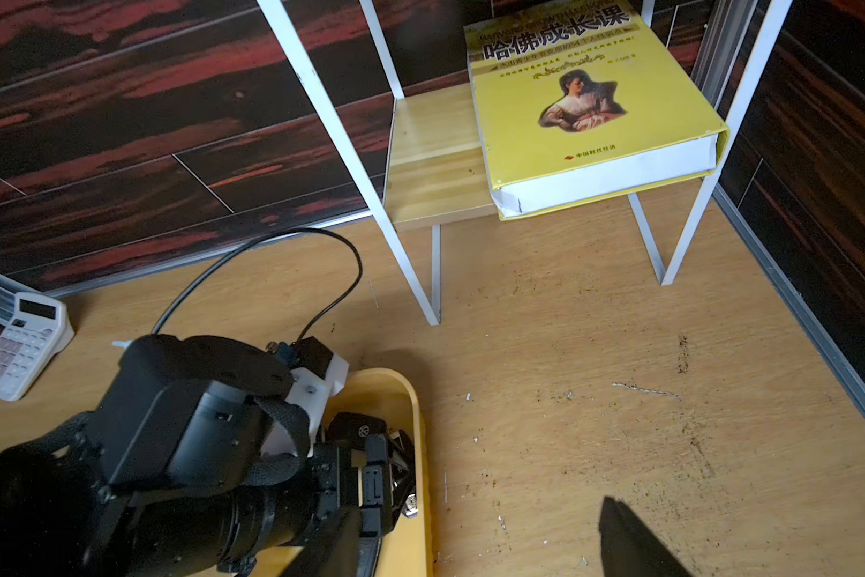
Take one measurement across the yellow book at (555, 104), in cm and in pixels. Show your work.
Physical size ≈ 16.9 cm
Opposite edges: (478, 123), (686, 74)
Apparent size = √((686 - 478)² + (123 - 74)²) = 214 px
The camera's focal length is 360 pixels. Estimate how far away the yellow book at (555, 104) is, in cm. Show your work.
Distance = focal length × physical size / apparent size = 360 × 16.9 / 214 = 28.4 cm
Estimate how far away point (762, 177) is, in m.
0.458
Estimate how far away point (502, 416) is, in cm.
38.8
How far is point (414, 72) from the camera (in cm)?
45.0
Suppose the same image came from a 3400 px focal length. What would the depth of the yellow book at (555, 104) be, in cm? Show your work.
Distance = focal length × physical size / apparent size = 3400 × 16.9 / 214 = 268.5 cm
